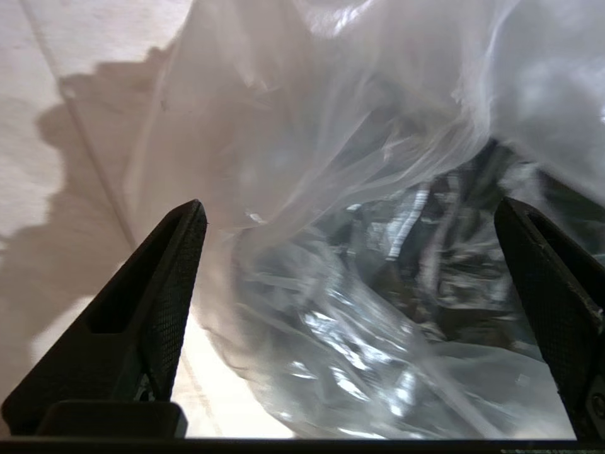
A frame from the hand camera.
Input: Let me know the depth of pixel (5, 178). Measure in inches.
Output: ~16.5 inches
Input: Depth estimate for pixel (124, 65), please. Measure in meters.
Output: ~0.430 meters
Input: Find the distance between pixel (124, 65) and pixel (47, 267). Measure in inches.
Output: ~9.1 inches
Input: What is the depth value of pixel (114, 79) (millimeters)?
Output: ~429 millimeters
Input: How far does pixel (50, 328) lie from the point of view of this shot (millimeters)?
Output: ~454 millimeters
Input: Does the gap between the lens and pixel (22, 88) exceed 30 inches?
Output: no
